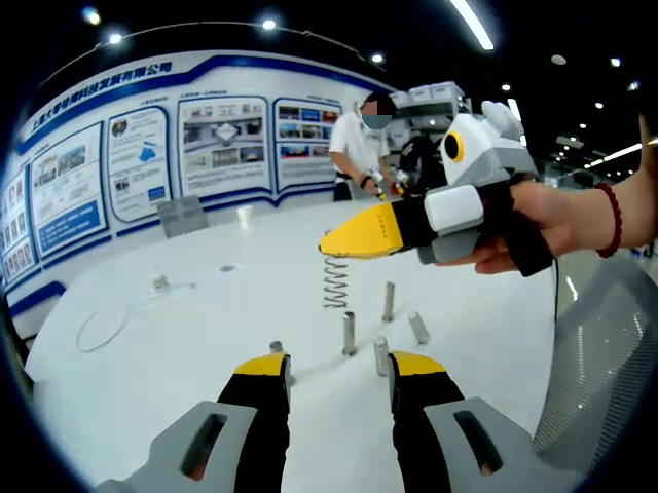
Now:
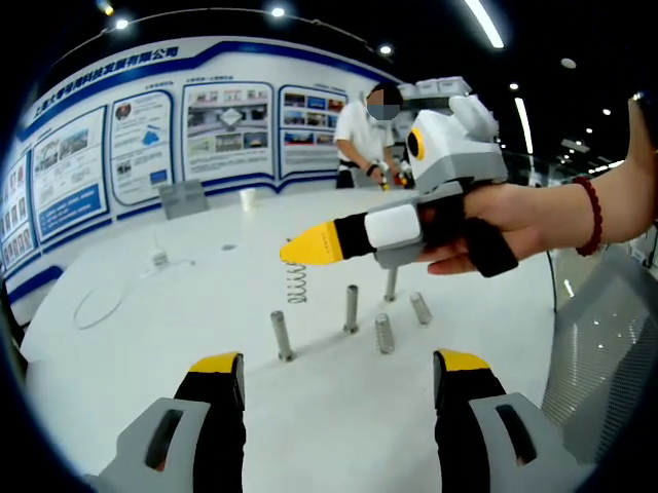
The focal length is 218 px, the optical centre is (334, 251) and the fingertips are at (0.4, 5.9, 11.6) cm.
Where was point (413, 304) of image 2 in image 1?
[411, 324]
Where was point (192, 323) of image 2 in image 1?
[195, 349]
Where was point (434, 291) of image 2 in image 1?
[431, 311]
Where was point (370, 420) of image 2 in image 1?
[367, 441]
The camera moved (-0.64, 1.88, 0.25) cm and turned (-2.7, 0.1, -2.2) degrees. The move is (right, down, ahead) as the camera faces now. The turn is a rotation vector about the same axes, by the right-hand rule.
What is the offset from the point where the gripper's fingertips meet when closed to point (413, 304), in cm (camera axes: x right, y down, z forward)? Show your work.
In image 1: (411, 324)
Lens distortion: too large to triangulate
Depth ≈ 27.2 cm
Right of the camera ≈ 10.5 cm
Down from the camera ≈ 7.0 cm
From the fingertips = (right, down, depth) - fingertips = (10.5, 7.0, 27.2) - (0.4, 5.9, 11.6) = (10.1, 1.1, 15.6) cm
Between the fingers? no
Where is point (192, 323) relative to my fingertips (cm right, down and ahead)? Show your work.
In image 1: (195, 349)
Lens distortion: too large to triangulate
Depth ≈ 23.3 cm
Right of the camera ≈ -18.8 cm
Down from the camera ≈ 9.4 cm
From the fingertips = (right, down, depth) - fingertips = (-18.8, 9.4, 23.3) - (0.4, 5.9, 11.6) = (-19.2, 3.5, 11.7) cm
Between the fingers? no
